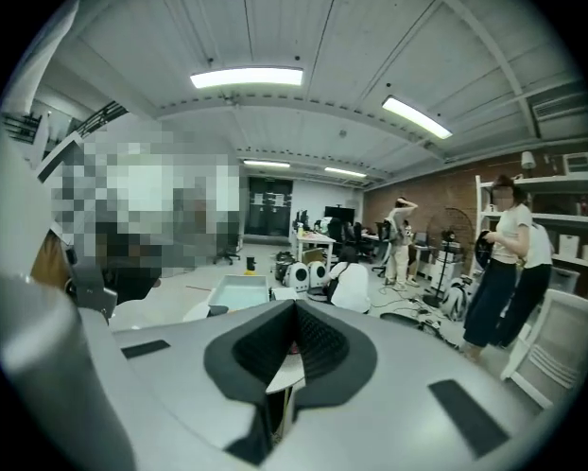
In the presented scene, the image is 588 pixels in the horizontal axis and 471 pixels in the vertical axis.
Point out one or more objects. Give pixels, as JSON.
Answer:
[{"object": "pan", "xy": [239, 292]}]

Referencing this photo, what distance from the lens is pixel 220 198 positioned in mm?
3200

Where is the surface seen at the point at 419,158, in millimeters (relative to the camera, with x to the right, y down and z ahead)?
(2893, -1775, 2370)

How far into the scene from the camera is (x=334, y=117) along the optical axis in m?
1.756

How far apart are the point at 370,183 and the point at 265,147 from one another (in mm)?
3669

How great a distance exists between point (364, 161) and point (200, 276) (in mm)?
4625

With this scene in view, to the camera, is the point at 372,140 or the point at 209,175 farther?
the point at 209,175

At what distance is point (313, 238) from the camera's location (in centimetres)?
230.8

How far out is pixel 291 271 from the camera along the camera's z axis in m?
1.987

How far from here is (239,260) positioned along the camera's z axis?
10.329 ft

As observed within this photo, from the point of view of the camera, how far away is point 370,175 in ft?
12.080

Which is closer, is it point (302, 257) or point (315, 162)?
point (302, 257)

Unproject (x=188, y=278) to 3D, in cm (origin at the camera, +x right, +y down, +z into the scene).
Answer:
(-171.6, 70.7, 197.9)

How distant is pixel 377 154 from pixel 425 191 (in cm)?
145.0

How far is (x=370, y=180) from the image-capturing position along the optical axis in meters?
4.233

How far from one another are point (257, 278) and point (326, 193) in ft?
16.226

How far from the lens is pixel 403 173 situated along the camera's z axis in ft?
10.103

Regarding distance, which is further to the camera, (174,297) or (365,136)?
(365,136)
